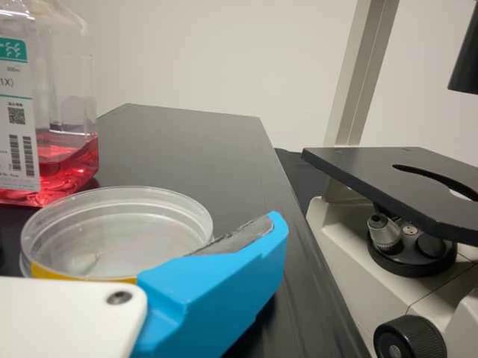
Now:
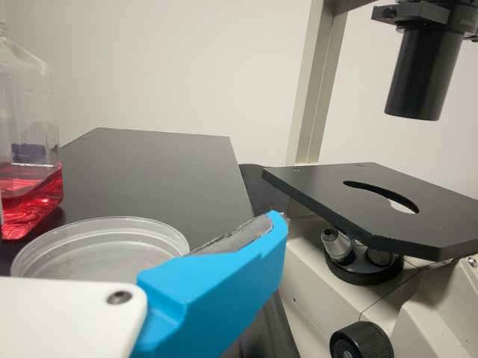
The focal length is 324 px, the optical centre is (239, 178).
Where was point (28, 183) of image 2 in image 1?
[65, 150]
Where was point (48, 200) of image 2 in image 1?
[84, 170]
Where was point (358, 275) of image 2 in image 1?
[406, 266]
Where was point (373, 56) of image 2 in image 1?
[414, 36]
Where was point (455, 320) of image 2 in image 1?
out of view
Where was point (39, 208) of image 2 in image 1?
[76, 178]
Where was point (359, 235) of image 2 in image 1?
[419, 222]
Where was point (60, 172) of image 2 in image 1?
[96, 142]
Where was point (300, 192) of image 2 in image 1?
[347, 174]
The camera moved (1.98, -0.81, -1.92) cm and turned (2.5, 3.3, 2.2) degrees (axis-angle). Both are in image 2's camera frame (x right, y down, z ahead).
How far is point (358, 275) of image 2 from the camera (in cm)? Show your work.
Match in image 1: (406, 266)
Lens distortion: small
With the camera's turn undone = (406, 266) rotated by (-2.5, -3.3, -2.2) degrees = (388, 273)
Shift in x = 388 - 358 = 30 px
Pixels from centre = 388 - 239 = 149 px
Depth = (focal length * move right - pixels from centre * move ahead) / shift = (324 * 1.98 - 149 * (-1.92)) / 30 = (641.52 - (-286.08)) / 30 = 927.6 / 30 = 30.9 cm
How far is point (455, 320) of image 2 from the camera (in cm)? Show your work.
Match in image 1: out of view, so can't triangulate
Depth: about 24.4 cm
